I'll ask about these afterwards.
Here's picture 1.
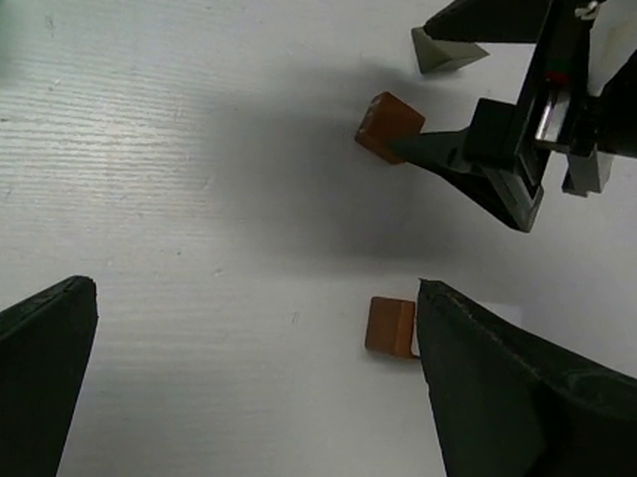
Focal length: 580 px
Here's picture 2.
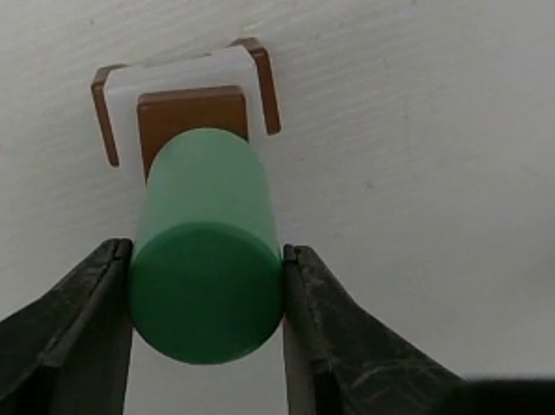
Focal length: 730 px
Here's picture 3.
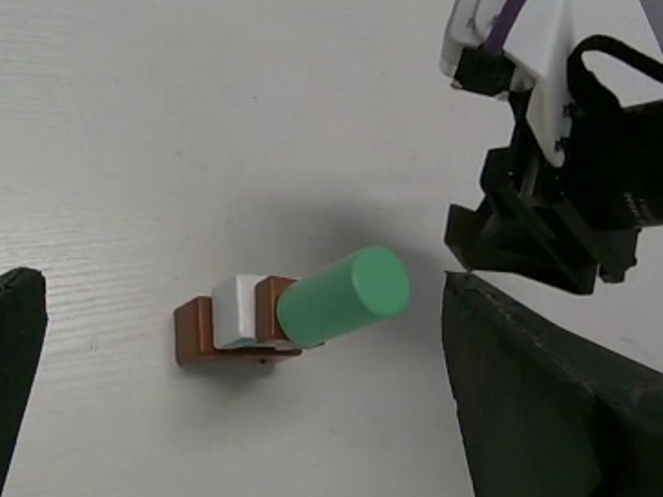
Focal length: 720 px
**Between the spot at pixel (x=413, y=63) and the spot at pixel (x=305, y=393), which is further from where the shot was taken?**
The spot at pixel (x=413, y=63).

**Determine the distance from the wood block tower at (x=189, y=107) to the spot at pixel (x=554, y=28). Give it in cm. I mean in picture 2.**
Approximately 15.9cm.

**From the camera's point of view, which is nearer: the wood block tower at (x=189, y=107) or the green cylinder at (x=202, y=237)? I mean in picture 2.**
The green cylinder.

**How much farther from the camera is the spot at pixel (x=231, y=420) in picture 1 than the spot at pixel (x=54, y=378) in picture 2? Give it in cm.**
21.2cm.

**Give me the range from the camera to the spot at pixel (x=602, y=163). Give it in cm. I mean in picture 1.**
Approximately 21.4cm.

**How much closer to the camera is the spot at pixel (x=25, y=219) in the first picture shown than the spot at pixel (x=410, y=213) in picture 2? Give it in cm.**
4.4cm.

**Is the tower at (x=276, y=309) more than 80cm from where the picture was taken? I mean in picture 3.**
No.

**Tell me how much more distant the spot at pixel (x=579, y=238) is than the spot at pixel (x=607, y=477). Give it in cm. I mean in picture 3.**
Approximately 25.7cm.

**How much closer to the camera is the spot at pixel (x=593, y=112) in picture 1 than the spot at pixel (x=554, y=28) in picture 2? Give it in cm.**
9.8cm.

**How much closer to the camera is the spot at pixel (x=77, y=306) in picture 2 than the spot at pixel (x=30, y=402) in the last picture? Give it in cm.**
22.0cm.

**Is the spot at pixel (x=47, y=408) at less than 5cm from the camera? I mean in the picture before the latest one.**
No.

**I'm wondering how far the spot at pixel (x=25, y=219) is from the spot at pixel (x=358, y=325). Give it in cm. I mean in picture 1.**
Approximately 18.0cm.

